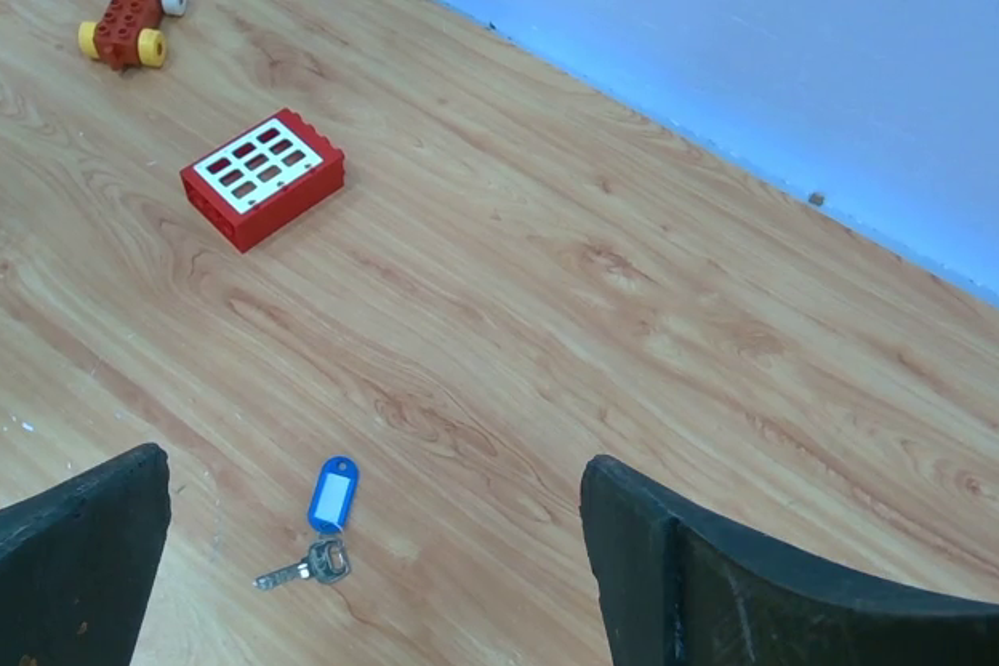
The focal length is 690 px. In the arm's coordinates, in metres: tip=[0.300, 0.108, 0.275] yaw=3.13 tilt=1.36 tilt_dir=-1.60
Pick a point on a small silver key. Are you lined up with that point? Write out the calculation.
Small silver key: at (325, 564)
Where the gripper would land, going straight down: (354, 632)
Offset right in the picture ~ -0.018 m
Offset up in the picture ~ 0.037 m
Picture right, in the arm's axes = (cos(yaw), sin(yaw)) = (cos(3.13), sin(3.13)) = (-1.000, 0.012)
Picture up, in the arm's axes = (-sin(yaw), cos(yaw)) = (-0.012, -1.000)
Move = offset right * picture right + offset up * picture up = -0.018 * (-1.000, 0.012) + 0.037 * (-0.012, -1.000) = (0.018, -0.037) m
Target = tip + move = (0.300, 0.108) + (0.018, -0.037) = (0.318, 0.071) m
Length of the move = sqrt(0.018**2 + (-0.037)**2) = 0.041 m
Lined up (within 0.02 m)? 0.041 >= 0.02, so no
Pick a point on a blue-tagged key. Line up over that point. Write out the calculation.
Blue-tagged key: at (335, 489)
Where the gripper would land, going straight down: (354, 632)
Offset right in the picture ~ -0.015 m
Offset up in the picture ~ 0.081 m
Picture right, in the arm's axes = (cos(yaw), sin(yaw)) = (cos(3.13), sin(3.13)) = (-1.000, 0.012)
Picture up, in the arm's axes = (-sin(yaw), cos(yaw)) = (-0.012, -1.000)
Move = offset right * picture right + offset up * picture up = -0.015 * (-1.000, 0.012) + 0.081 * (-0.012, -1.000) = (0.014, -0.081) m
Target = tip + move = (0.300, 0.108) + (0.014, -0.081) = (0.314, 0.027) m
Length of the move = sqrt(0.014**2 + (-0.081)**2) = 0.082 m
Already lined up (within 0.02 m)? 0.082 >= 0.02, so no
